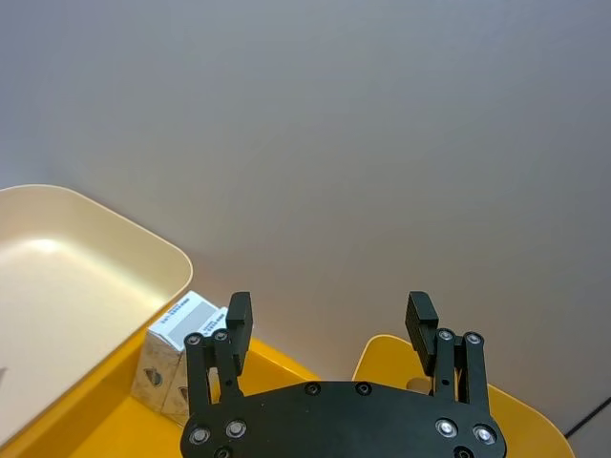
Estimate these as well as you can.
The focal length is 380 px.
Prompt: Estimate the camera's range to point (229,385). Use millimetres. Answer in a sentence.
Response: The camera sees point (229,385) at a depth of 134 mm.

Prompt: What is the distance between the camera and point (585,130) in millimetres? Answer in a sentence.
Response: Point (585,130) is at a depth of 259 mm.

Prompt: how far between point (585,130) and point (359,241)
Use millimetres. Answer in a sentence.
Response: A straight line from point (585,130) to point (359,241) would be 193 mm long.

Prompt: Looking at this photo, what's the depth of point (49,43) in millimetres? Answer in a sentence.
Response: The camera sees point (49,43) at a depth of 396 mm.

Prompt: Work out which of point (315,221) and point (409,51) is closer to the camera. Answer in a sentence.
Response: The nearer to the camera, of point (315,221) and point (409,51), is point (409,51).

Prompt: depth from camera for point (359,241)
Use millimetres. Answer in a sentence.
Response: The camera sees point (359,241) at a depth of 357 mm.

